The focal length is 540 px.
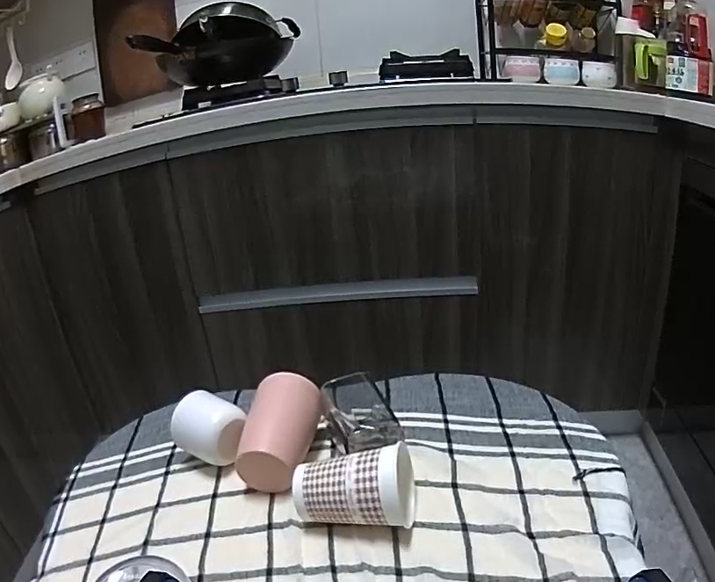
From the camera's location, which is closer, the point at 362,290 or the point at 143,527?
the point at 143,527

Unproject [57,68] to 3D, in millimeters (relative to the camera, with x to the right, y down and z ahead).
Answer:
(-968, -786, 1472)

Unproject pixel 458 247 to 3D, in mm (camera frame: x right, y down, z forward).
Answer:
(196, -89, 1052)

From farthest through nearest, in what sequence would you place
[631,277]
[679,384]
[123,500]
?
[631,277]
[679,384]
[123,500]

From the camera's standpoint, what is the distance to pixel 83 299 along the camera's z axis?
1157 mm

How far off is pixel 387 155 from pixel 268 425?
0.651 metres

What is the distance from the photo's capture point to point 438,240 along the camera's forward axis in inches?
41.30

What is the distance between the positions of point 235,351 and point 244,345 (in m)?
0.027

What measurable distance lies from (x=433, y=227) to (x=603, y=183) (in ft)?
1.129

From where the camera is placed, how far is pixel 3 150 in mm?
1392

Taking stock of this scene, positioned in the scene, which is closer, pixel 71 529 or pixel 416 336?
pixel 71 529

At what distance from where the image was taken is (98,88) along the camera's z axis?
1.502 meters

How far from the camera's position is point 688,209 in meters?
0.885

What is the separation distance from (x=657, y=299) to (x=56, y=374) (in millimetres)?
1368

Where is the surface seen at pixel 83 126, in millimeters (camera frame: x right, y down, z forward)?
(-802, -529, 1410)

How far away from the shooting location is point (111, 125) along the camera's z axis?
1545 mm

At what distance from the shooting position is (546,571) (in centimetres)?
35.4

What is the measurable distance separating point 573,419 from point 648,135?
67.4 centimetres

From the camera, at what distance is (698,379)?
85.1 cm

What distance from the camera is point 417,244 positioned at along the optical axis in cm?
105.9

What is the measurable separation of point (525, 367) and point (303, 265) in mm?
520

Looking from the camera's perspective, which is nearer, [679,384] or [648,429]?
[679,384]

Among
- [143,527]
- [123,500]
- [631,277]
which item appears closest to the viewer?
[143,527]
